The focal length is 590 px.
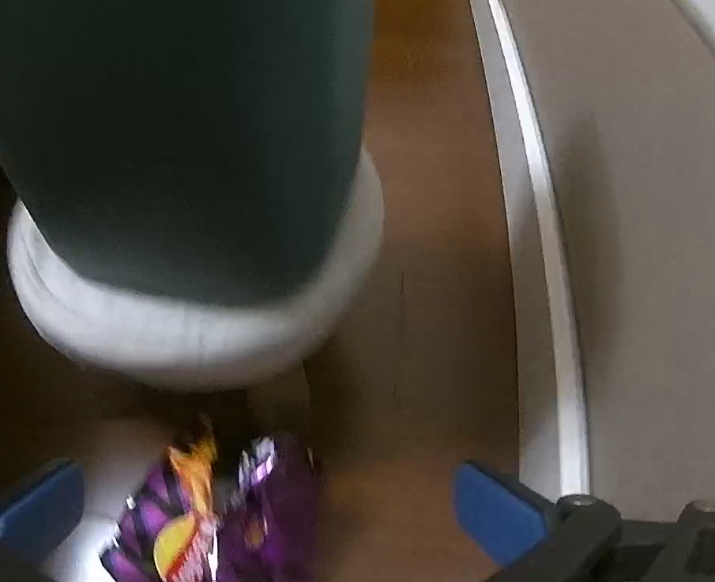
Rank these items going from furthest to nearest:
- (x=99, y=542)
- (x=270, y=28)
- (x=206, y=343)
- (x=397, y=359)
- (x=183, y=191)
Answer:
1. (x=397, y=359)
2. (x=99, y=542)
3. (x=206, y=343)
4. (x=183, y=191)
5. (x=270, y=28)

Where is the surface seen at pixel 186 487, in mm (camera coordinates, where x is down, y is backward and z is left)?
(147, -409, 127)

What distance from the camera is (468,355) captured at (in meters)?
0.523

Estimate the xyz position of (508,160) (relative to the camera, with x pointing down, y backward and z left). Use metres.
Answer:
(-0.146, -0.634, -0.171)

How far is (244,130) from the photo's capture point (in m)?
0.234

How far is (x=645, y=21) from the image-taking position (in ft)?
1.032

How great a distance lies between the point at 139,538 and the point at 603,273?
15.05 inches

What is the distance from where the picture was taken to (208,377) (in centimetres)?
33.8

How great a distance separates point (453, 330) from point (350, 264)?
0.704 feet

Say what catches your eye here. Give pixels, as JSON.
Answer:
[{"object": "wrapper", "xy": [214, 540]}]

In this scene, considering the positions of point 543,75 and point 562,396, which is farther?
point 543,75

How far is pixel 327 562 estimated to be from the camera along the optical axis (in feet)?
1.331

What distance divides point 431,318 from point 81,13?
1.378 feet

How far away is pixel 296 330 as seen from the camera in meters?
0.339

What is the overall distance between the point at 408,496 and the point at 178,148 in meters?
0.324

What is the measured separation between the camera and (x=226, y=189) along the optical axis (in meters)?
0.262

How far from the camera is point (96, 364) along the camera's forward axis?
33.7 centimetres

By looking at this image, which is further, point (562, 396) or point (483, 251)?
point (483, 251)
